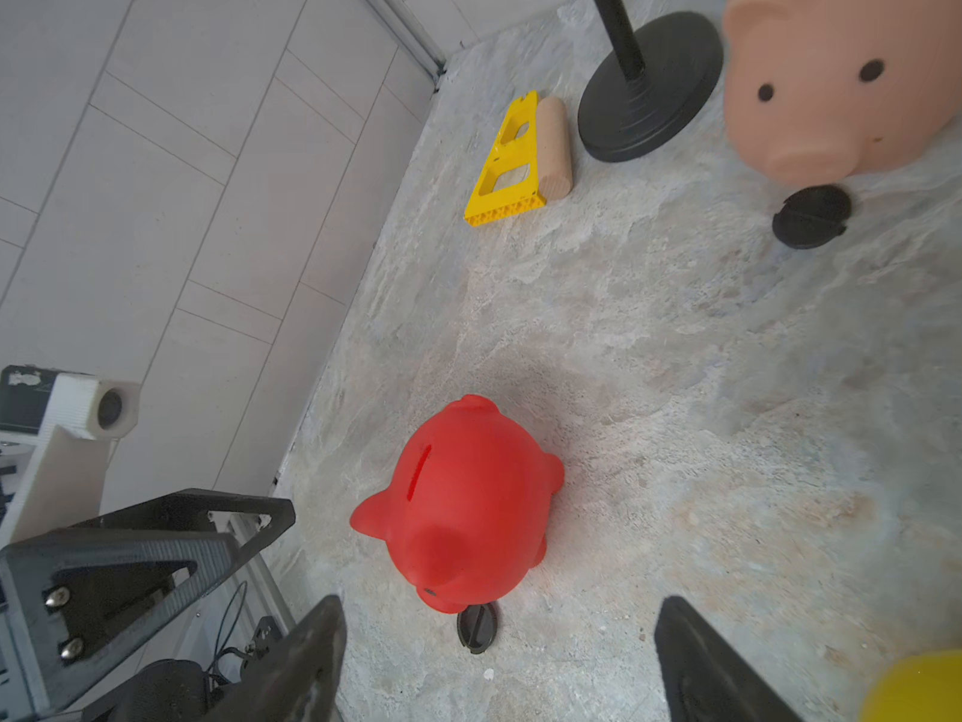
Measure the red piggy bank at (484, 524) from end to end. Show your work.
Real span ≈ 10.4 cm
Edge pixels: (402, 454), (533, 565)
Apparent span = sqrt((533 - 402)^2 + (565 - 454)^2) = 172 px
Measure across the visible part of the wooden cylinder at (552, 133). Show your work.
Real span ≈ 9.9 cm
Edge pixels: (550, 96), (557, 199)
Apparent span = sqrt((557 - 550)^2 + (199 - 96)^2) = 103 px
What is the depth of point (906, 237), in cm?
21.1
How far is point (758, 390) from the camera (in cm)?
23.4
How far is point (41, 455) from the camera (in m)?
0.211
